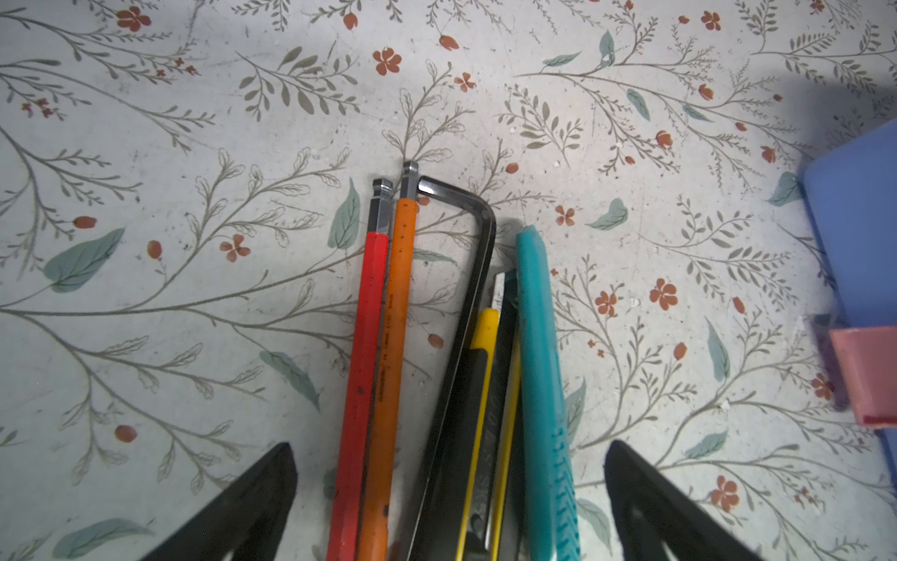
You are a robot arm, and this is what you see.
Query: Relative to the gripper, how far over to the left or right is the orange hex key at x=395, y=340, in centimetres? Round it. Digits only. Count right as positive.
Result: -2
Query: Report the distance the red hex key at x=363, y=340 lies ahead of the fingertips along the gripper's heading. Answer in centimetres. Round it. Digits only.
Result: 5
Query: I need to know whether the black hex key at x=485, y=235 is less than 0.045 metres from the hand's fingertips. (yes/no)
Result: no
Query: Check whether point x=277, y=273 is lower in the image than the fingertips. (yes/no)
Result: no
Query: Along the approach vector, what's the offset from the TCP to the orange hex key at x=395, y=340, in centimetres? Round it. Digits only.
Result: 5
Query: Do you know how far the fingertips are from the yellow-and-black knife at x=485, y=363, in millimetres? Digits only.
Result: 52
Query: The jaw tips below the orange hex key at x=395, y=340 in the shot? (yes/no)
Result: yes
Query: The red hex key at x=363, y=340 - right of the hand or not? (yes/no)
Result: no
